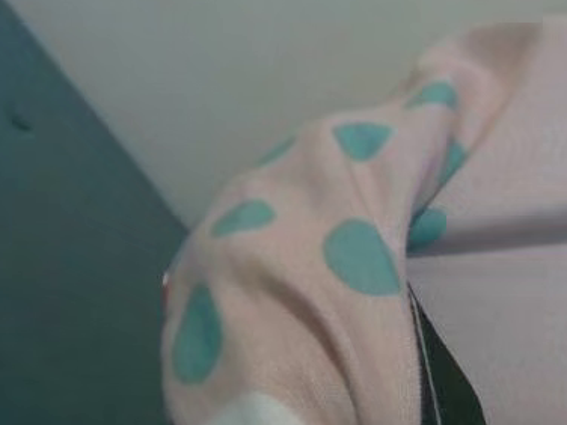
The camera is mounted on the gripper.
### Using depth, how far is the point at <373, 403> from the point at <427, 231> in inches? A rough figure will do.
approximately 2 inches

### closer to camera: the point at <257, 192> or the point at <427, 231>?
the point at <257, 192>

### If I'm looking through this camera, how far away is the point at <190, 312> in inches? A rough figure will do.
approximately 3 inches

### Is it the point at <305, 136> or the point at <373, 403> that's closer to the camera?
the point at <373, 403>

